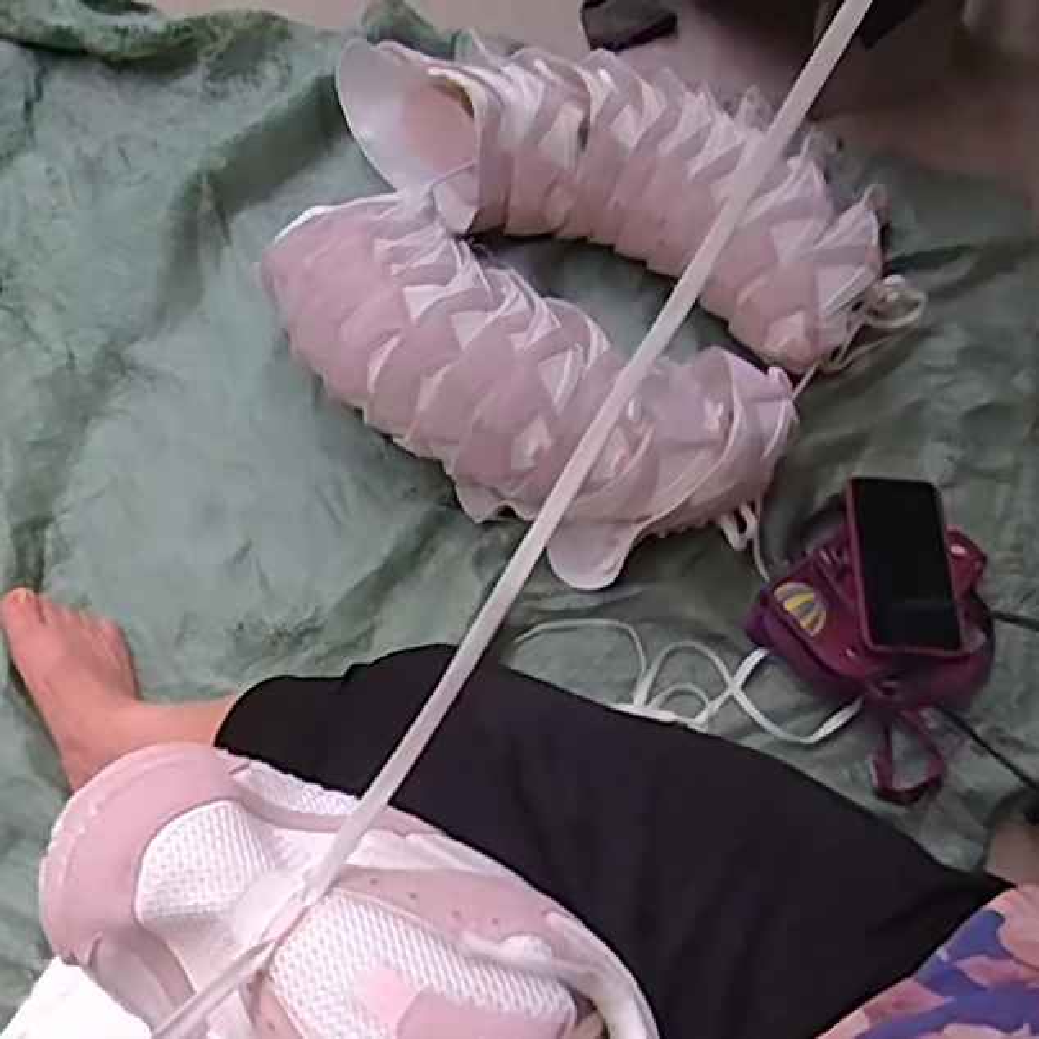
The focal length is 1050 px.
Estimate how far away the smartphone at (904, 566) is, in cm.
87.0
